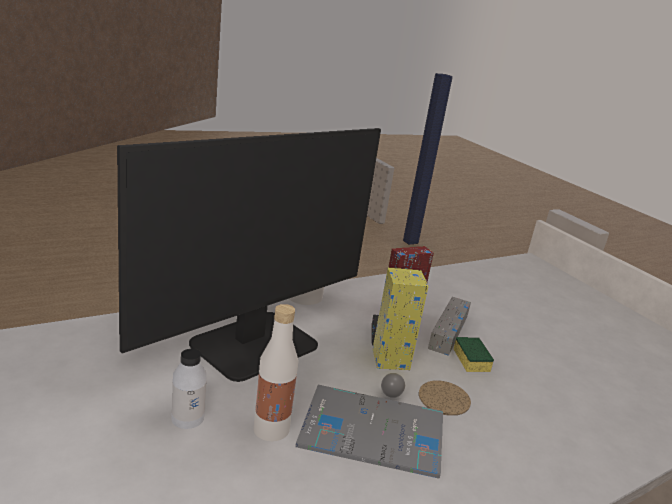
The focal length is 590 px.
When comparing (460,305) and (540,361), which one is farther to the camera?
(460,305)

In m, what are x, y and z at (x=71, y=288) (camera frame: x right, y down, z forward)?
(-1.181, 0.164, 2.751)

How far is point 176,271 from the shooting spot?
100.8 cm

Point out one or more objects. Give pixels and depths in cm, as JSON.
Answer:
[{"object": "monitor", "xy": [236, 236], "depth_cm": 107.1}, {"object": "book", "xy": [373, 431], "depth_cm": 101.3}, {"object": "ball", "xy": [393, 385], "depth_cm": 109.5}, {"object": "coaster", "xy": [444, 397], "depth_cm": 113.3}]

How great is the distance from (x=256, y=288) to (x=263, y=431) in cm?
29.0

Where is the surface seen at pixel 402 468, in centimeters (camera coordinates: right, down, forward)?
(10.7, 34.8, 94.7)

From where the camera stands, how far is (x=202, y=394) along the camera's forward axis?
0.97 metres

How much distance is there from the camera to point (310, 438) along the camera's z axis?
98.0 centimetres

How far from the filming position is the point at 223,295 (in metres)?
1.10

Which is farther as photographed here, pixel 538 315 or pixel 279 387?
pixel 538 315

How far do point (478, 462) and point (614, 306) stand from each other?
0.86 metres

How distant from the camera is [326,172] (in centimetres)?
117.0

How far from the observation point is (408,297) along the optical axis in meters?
1.14

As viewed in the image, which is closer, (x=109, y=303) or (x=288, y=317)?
(x=288, y=317)

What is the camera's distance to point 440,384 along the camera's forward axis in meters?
1.17

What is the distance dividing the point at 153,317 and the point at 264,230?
248mm

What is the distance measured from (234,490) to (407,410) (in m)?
0.35

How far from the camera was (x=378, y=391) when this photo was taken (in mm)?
1132
